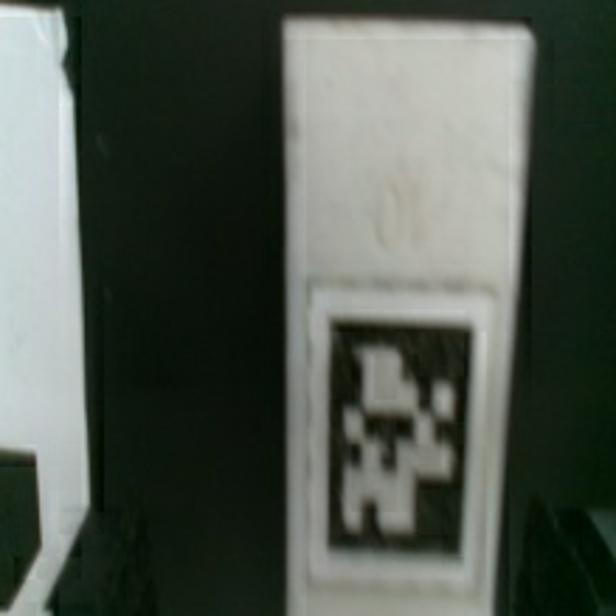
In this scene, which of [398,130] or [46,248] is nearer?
[398,130]

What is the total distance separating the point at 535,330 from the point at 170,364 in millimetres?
77

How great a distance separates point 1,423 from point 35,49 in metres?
0.045

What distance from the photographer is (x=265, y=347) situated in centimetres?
9.4

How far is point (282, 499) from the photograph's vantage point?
0.099 m

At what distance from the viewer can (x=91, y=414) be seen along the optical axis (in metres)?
0.095

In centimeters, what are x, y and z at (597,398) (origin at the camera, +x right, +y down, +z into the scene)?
(6.2, 1.1, 9.5)

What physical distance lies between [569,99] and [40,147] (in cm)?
10.3

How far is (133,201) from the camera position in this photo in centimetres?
8.9

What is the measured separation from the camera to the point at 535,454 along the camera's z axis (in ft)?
0.318

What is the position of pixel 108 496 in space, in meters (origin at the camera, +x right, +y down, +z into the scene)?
(-0.044, 0.023, 0.098)

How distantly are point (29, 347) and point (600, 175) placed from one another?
11.8 cm

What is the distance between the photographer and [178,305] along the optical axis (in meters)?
0.092

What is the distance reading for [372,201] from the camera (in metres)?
0.061

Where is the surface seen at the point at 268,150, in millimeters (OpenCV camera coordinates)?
(-8, -18, 88)

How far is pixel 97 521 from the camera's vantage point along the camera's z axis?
3.01 inches

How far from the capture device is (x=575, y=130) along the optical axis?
87 millimetres

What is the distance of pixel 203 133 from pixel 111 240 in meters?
0.023

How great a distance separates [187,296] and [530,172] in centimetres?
7.0

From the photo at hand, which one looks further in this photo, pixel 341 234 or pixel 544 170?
pixel 544 170

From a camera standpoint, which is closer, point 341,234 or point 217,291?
point 341,234
